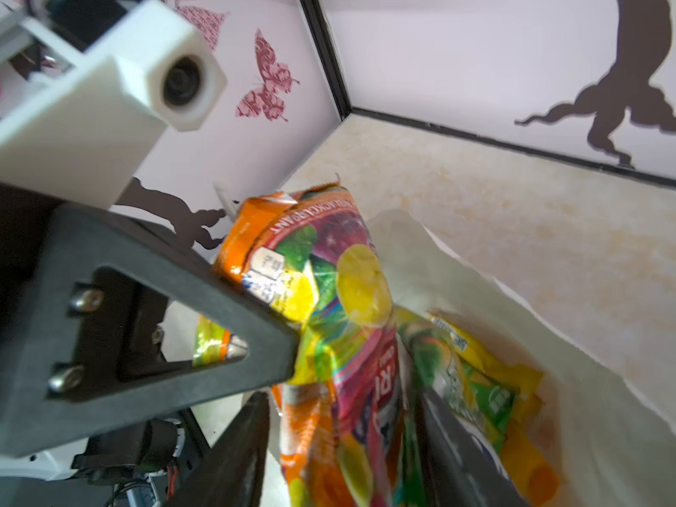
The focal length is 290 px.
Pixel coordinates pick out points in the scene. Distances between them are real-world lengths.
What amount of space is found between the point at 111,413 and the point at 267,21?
0.734 metres

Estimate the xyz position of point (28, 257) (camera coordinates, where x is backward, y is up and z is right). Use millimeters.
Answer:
(-85, -1, -91)

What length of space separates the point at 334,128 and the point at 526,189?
0.559 m

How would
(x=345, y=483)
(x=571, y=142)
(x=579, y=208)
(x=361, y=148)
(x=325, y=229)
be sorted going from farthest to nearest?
(x=361, y=148) → (x=571, y=142) → (x=579, y=208) → (x=325, y=229) → (x=345, y=483)

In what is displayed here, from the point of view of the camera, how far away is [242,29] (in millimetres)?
576

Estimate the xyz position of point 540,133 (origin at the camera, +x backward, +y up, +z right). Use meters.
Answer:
(-0.526, 0.214, 0.386)

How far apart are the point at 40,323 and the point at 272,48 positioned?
71.8 cm

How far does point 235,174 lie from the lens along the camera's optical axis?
0.697m

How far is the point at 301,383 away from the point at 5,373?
0.277ft

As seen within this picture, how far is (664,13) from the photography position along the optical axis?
0.334 metres

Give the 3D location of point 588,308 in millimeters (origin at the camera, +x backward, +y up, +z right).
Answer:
(-371, -67, 328)

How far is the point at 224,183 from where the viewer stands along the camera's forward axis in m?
0.688

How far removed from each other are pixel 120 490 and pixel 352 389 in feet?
1.666

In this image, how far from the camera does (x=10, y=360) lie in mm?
84

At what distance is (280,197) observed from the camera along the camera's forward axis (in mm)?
121

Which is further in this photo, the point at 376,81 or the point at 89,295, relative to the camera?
the point at 376,81

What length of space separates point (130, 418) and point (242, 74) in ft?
2.245

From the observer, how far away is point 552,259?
416 millimetres

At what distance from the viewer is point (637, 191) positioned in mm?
420

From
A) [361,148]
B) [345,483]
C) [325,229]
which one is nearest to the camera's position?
[345,483]

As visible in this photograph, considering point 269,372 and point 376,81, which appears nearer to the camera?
point 269,372

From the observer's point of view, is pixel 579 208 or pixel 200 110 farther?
pixel 579 208

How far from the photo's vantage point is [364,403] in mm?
90
